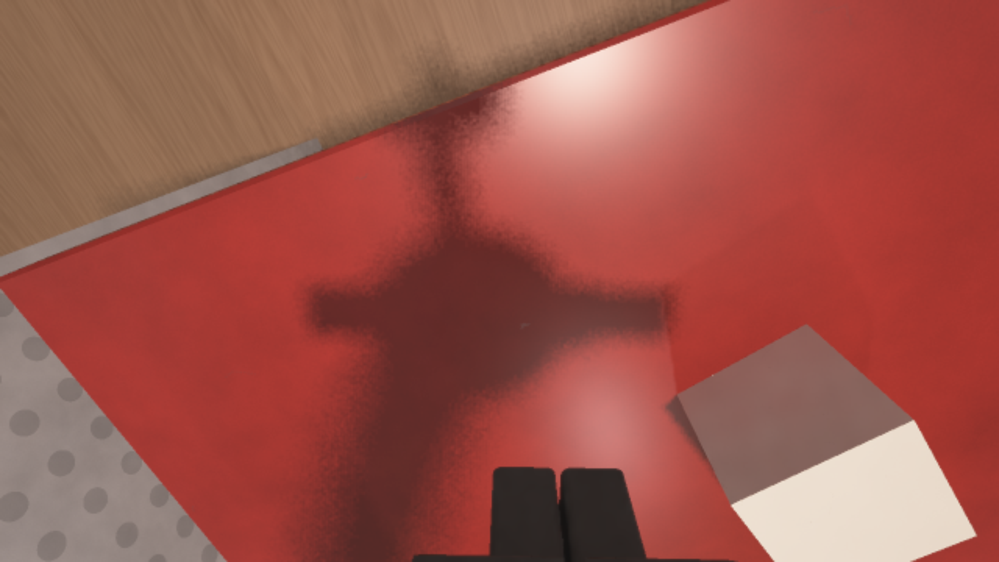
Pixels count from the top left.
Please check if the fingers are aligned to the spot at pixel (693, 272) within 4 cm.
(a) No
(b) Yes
a
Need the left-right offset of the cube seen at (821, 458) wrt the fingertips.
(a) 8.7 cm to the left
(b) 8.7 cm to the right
b
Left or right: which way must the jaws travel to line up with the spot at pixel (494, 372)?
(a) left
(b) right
a
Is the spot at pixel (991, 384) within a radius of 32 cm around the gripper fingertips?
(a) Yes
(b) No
a
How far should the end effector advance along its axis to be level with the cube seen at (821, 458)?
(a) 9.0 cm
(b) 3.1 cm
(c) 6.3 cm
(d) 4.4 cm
d
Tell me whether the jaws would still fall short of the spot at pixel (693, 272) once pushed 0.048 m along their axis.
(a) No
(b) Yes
b
